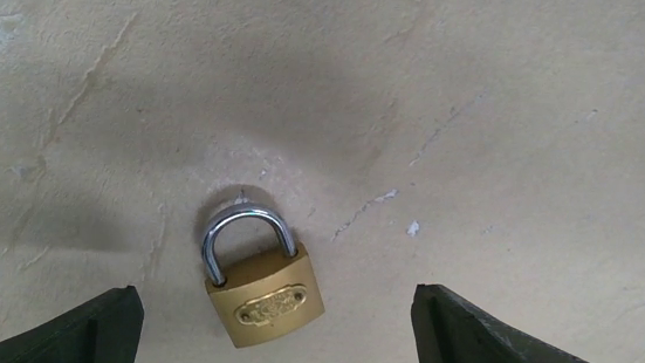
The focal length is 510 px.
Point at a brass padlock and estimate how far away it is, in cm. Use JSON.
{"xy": [265, 293], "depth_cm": 17.4}
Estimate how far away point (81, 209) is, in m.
0.150
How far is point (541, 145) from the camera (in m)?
0.194
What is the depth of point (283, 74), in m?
0.147
